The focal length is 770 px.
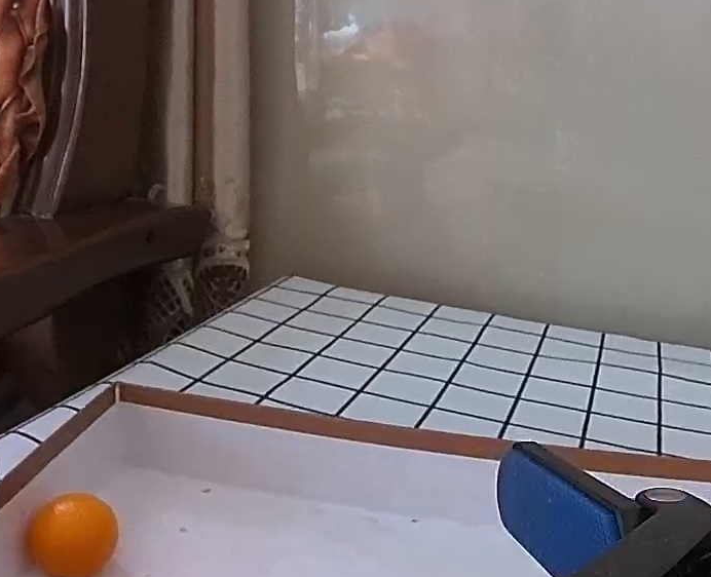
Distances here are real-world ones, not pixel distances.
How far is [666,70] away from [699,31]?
4.4 cm

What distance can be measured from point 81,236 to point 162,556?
0.954 ft

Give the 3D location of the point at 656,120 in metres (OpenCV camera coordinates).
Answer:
(0.250, -0.134, 0.589)

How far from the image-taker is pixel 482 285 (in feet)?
2.218

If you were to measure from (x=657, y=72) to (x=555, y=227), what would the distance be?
158 millimetres

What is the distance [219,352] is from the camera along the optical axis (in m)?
0.525

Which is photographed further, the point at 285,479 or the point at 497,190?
the point at 497,190

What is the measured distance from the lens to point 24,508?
0.273m

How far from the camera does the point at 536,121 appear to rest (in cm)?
62.6

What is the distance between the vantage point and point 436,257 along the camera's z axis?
686mm

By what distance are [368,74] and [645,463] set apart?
0.455 metres

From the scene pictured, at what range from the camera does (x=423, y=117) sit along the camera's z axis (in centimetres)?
66.3

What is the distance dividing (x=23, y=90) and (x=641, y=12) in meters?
0.508

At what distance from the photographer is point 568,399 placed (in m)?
0.490

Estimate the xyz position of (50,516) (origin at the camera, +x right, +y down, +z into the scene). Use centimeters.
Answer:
(-11.5, 9.0, 27.1)

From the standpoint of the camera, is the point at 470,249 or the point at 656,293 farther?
the point at 470,249

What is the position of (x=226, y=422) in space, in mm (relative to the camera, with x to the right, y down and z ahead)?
(-59, 63, 350)

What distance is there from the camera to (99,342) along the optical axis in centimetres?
59.5

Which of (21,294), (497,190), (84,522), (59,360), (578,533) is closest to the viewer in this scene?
(578,533)

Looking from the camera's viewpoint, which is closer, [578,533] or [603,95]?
[578,533]

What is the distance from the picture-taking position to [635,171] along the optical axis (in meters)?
0.604

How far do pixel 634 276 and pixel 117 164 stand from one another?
0.450m

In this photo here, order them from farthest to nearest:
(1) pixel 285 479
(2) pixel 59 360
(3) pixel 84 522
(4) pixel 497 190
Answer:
(4) pixel 497 190 > (2) pixel 59 360 > (1) pixel 285 479 > (3) pixel 84 522
